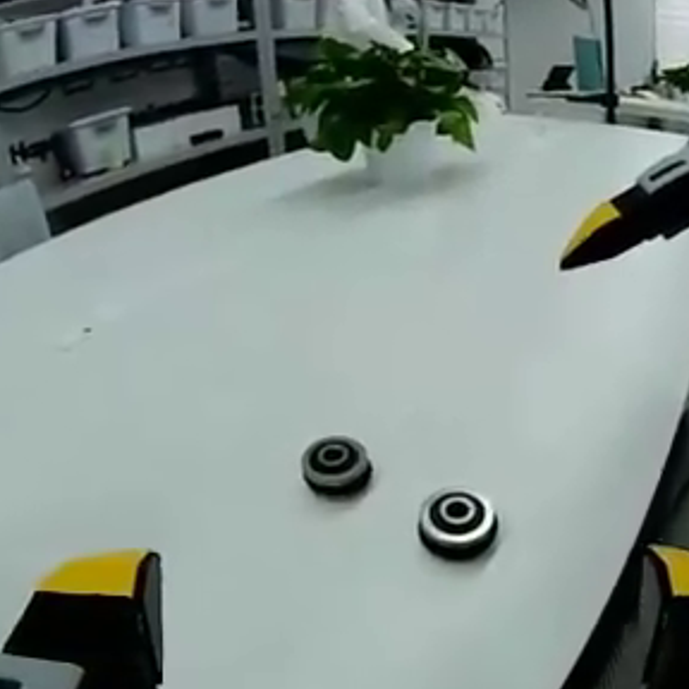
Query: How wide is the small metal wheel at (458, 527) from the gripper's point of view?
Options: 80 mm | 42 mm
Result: 42 mm
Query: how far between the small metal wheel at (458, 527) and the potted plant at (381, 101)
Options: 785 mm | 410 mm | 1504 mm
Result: 785 mm
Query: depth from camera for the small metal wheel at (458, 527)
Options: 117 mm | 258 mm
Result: 258 mm
